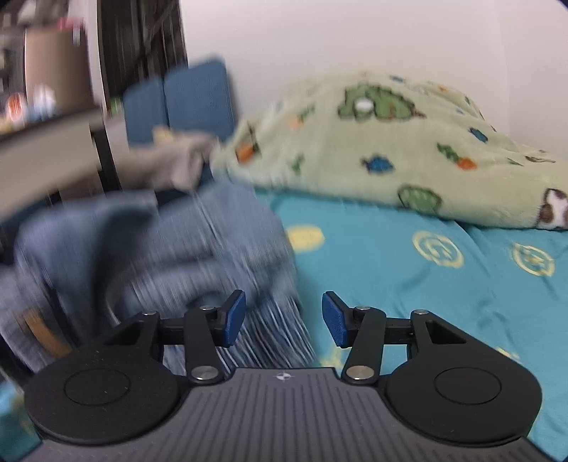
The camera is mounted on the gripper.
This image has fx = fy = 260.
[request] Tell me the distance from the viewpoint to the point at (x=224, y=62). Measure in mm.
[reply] 1020 mm.
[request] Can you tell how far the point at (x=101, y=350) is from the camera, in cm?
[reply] 5 cm.
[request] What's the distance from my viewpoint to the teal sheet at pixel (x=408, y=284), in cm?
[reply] 25 cm.
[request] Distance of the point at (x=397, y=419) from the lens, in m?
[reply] 0.04 m.
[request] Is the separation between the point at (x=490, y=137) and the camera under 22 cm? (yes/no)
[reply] No.
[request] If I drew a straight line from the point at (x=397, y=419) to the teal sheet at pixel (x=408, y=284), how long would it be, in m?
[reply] 0.23 m.
